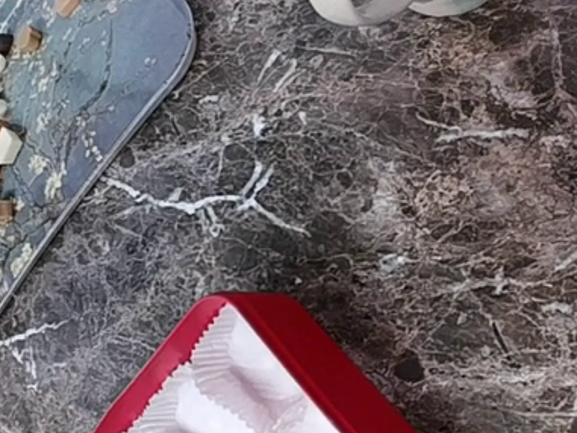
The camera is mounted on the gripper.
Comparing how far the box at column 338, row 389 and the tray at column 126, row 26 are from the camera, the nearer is the box.
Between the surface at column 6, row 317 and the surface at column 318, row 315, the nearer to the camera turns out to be the surface at column 318, row 315.
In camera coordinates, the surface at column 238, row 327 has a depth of 11.6 inches.
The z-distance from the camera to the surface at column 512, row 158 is 9.6 inches.
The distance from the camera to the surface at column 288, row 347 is 9.1 inches.
